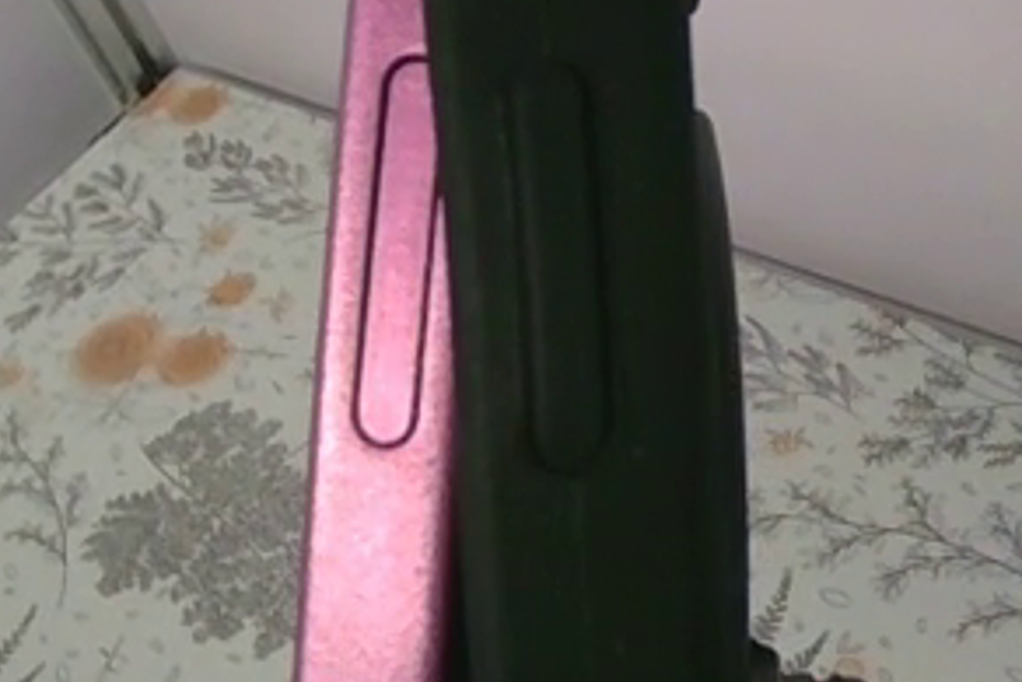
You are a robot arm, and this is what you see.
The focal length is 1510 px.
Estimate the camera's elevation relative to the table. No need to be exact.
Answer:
441 mm.
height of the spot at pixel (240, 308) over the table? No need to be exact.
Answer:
0 mm.
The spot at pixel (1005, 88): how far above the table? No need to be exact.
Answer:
119 mm.
